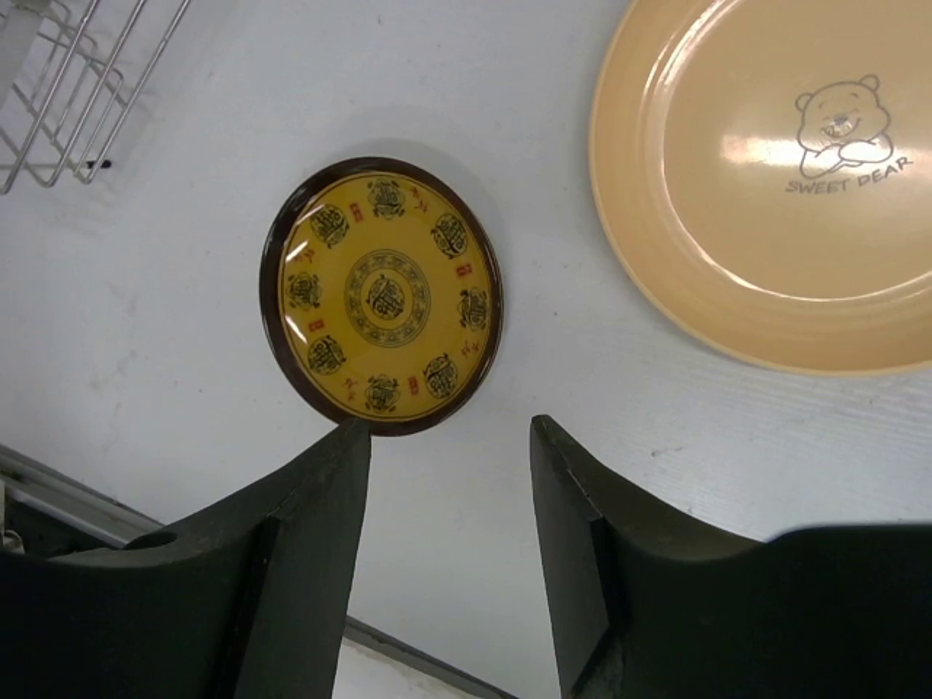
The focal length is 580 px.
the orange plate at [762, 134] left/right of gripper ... Right
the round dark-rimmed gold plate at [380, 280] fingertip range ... 7.3 inches
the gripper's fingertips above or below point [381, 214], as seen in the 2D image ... Below
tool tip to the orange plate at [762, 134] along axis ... 5.8 inches
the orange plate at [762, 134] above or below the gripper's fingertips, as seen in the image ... Above
